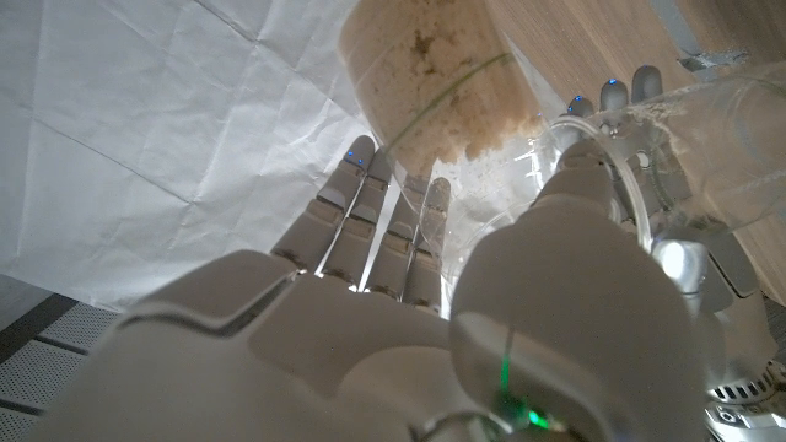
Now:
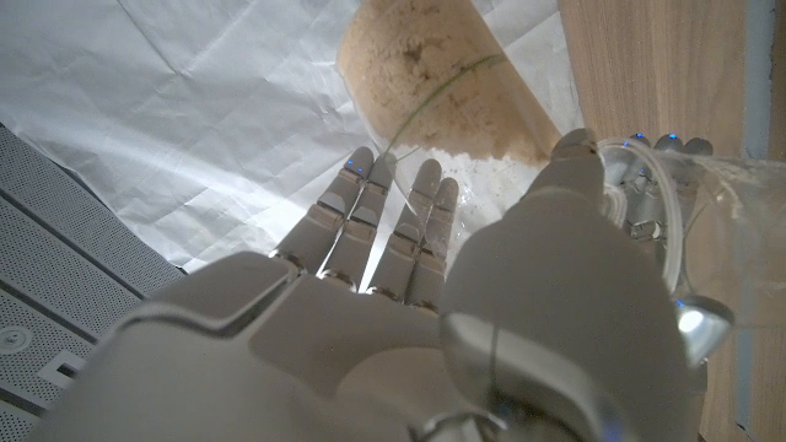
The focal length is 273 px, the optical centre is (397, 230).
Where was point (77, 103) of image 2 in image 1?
[130, 263]
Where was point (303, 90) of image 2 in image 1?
[292, 169]
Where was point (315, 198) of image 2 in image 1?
hidden
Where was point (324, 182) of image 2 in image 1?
hidden
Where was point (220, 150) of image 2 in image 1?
[245, 249]
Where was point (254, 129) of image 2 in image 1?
[266, 219]
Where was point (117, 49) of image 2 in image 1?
[144, 208]
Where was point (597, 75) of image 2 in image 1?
[532, 36]
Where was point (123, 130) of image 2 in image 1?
[168, 268]
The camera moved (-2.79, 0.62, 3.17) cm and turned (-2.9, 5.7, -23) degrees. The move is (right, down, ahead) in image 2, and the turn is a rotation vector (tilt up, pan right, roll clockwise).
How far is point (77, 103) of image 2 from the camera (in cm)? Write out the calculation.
Match in image 1: (130, 263)
Lens distortion: small, but non-square pixels can throw off triangulation
Depth by eye ≈ 46.2 cm
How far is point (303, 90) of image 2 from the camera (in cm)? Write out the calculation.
Match in image 1: (292, 169)
Lens distortion: small, but non-square pixels can throw off triangulation
Depth by eye ≈ 45.1 cm
